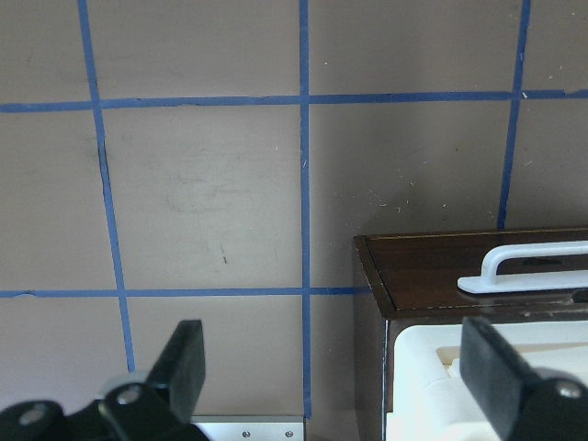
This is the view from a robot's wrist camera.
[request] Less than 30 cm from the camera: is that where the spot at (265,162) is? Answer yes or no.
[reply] No
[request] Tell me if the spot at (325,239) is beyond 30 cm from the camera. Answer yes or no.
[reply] Yes
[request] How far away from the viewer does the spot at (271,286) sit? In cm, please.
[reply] About 54.5 cm
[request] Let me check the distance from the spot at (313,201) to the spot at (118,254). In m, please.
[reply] About 0.253 m
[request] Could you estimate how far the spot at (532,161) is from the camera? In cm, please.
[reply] About 50.1 cm
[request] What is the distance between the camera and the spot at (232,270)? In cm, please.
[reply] About 54.0 cm
